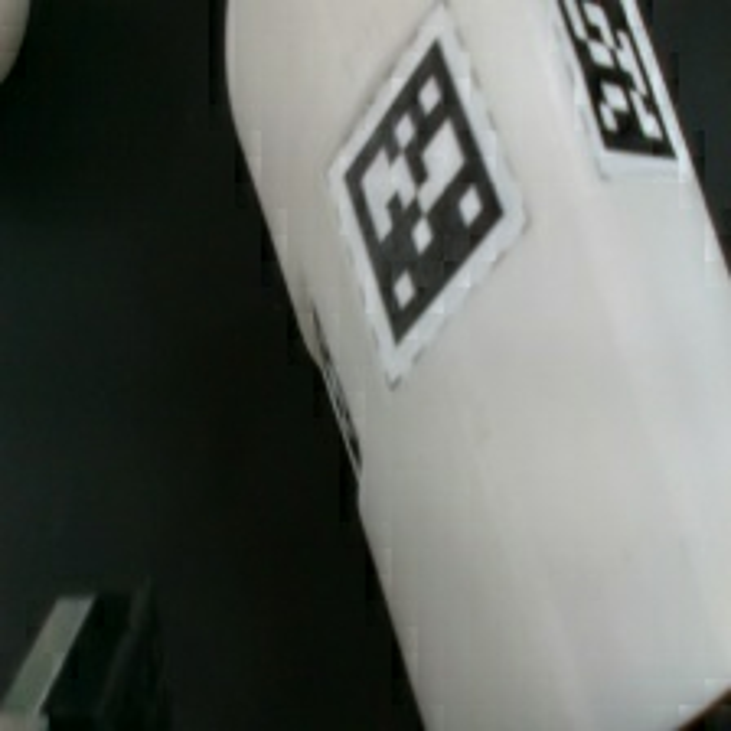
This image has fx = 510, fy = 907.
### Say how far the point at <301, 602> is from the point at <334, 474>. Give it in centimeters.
2.2 cm

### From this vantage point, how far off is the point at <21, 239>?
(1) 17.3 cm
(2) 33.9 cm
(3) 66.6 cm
1

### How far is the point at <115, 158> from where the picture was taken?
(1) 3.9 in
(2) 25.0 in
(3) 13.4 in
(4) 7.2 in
4

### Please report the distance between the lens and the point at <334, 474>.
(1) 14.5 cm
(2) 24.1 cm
1

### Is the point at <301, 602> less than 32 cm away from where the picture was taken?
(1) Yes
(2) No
1

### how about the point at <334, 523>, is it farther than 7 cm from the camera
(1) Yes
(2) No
1

